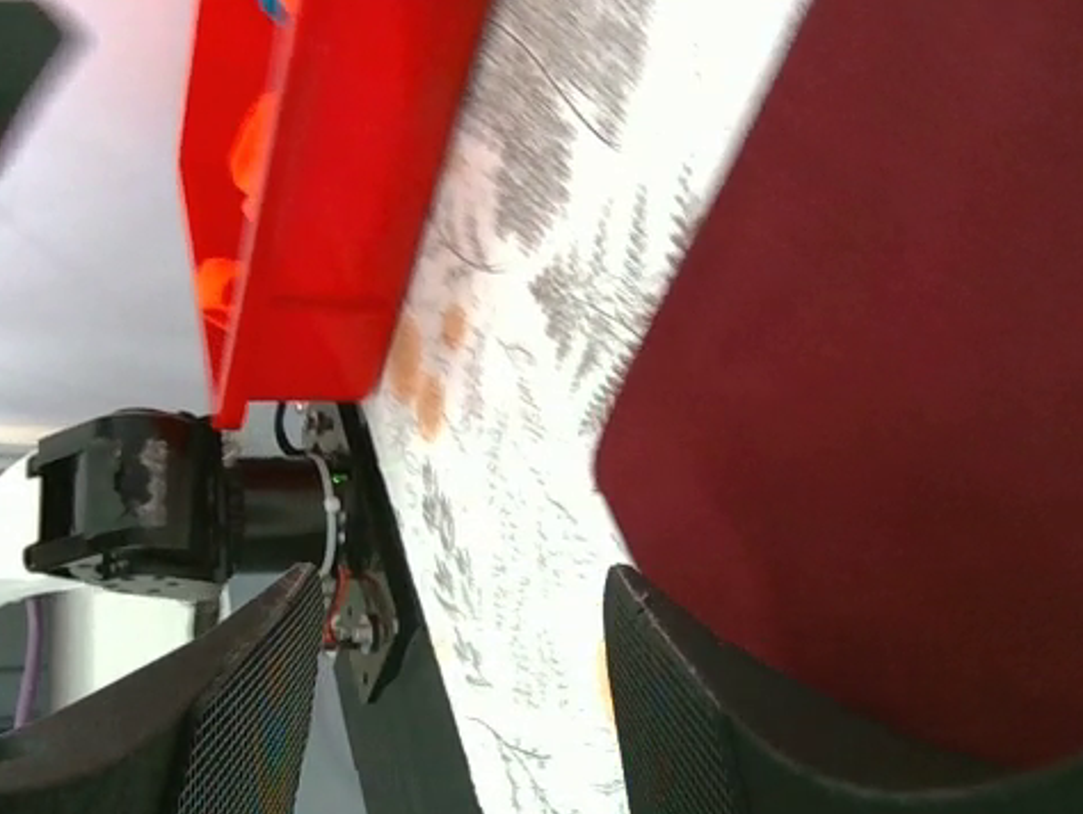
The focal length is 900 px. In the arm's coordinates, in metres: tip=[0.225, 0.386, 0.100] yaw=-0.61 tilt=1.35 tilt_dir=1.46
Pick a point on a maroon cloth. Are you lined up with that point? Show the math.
Maroon cloth: pixel (903, 442)
Going straight down, the gripper lands at: (730, 589)
Gap right in the picture ≈ 0.043 m
Gap up in the picture ≈ 0.021 m
Picture right, in the arm's axes = (cos(yaw), sin(yaw)) = (cos(-0.61), sin(-0.61)) = (0.820, -0.573)
Picture up, in the arm's axes = (-sin(yaw), cos(yaw)) = (0.573, 0.820)
Move = gap right · picture right + gap up · picture up = 0.043 · (0.820, -0.573) + 0.021 · (0.573, 0.820) = (0.047, -0.007) m
New position = tip + move = (0.225, 0.386) + (0.047, -0.007) = (0.272, 0.379) m
Distance to move = √(0.047² + (-0.007)²) = 0.048 m
Lined up (within 0.02 m)? 0.048 ≥ 0.02, so no
